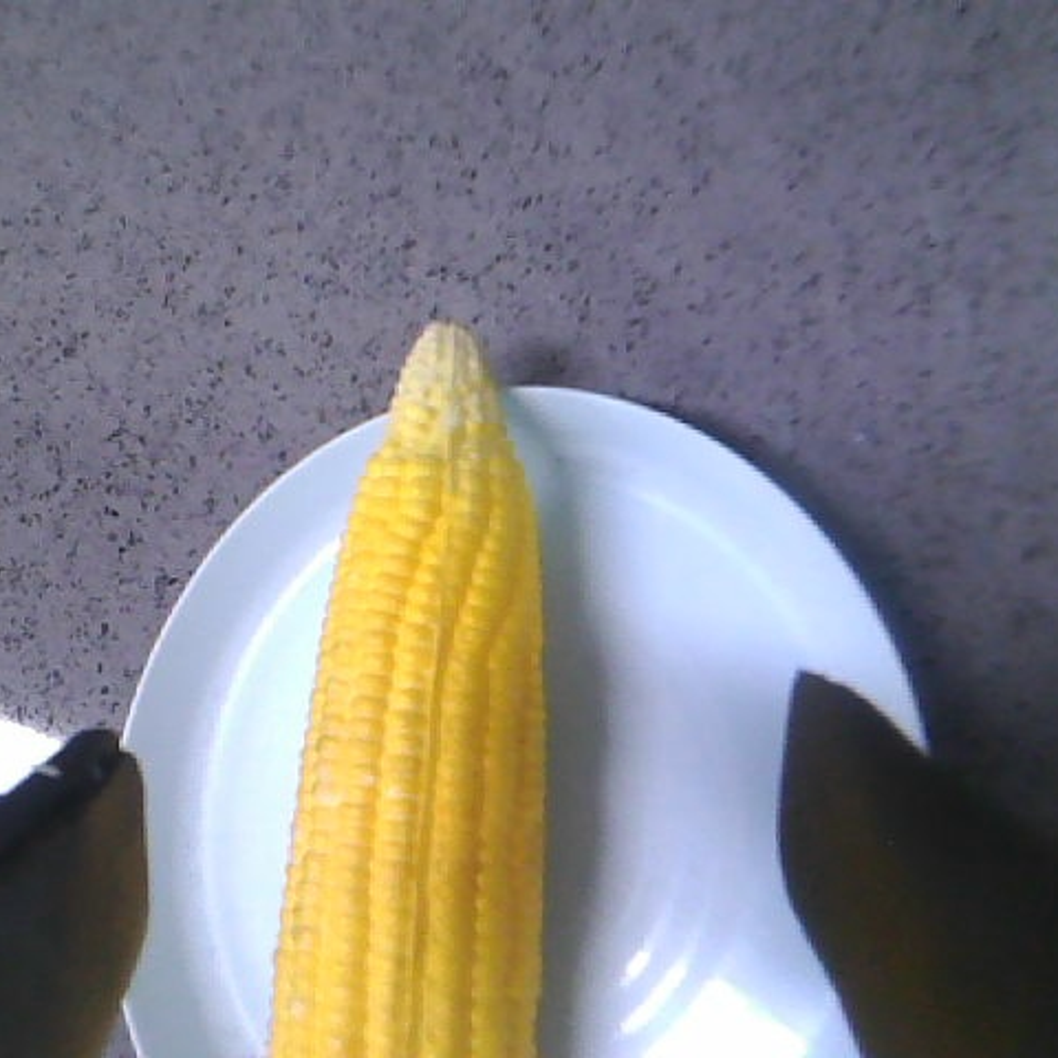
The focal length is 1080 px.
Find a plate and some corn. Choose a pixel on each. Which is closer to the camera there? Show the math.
Plate: at (697, 589), depth ≈ 21.9 cm
Corn: at (413, 902), depth ≈ 19.1 cm
Compare the depths: 19.1 < 21.9
Answer: corn
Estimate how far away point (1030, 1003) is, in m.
0.072
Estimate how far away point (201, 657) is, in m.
0.271
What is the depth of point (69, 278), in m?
0.356
